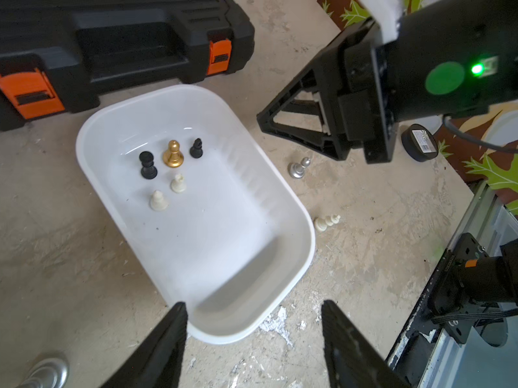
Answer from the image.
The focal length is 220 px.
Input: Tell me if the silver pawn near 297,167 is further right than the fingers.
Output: Yes.
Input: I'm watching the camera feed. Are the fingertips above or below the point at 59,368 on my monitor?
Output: Above.
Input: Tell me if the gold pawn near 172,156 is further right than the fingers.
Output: No.
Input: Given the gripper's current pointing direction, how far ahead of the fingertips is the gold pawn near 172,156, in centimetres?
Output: About 19.8 cm.
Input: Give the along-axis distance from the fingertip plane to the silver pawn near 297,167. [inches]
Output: Roughly 10.1 in.
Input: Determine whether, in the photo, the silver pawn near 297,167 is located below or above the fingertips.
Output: Above.
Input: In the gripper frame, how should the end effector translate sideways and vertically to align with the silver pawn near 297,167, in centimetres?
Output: Right by 6.2 cm; down by 3.6 cm.
